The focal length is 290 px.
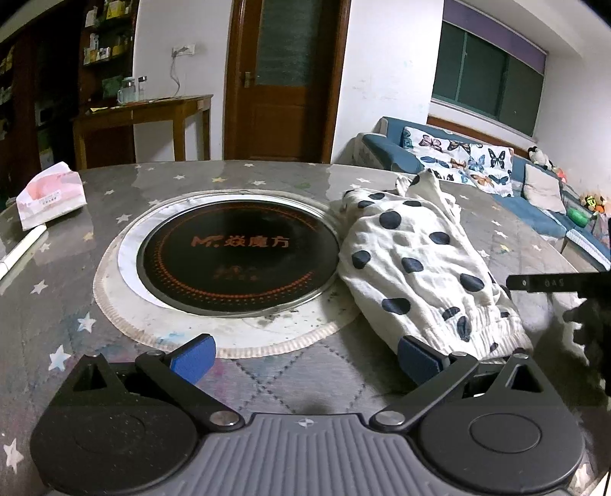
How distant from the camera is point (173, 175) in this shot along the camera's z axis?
0.48 m

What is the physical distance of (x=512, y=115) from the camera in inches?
94.76

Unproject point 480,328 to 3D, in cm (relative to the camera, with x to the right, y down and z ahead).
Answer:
(13.0, 4.5, 18.2)

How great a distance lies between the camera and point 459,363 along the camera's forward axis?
8.6cm

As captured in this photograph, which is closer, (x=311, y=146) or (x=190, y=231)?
(x=190, y=231)

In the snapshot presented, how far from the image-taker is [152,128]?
184.7 cm

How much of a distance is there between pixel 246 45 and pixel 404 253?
2294mm

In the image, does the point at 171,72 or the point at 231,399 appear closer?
the point at 231,399

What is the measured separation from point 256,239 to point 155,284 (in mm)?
128

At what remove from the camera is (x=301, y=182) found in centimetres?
48.4

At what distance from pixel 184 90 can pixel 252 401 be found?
91.33 inches

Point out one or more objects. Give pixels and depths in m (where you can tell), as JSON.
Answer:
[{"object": "white pen", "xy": [21, 248]}, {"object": "tissue pack", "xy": [51, 195]}, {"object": "black round induction cooktop", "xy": [236, 252], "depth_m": 0.300}]

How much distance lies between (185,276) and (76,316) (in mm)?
118

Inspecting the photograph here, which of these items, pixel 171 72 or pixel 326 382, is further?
pixel 171 72

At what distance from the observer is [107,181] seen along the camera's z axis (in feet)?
1.48

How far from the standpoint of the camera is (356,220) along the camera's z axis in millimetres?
277

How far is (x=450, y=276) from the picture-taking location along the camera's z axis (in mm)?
207

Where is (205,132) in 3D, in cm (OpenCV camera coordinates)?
(-79.8, -106.2, 193.3)
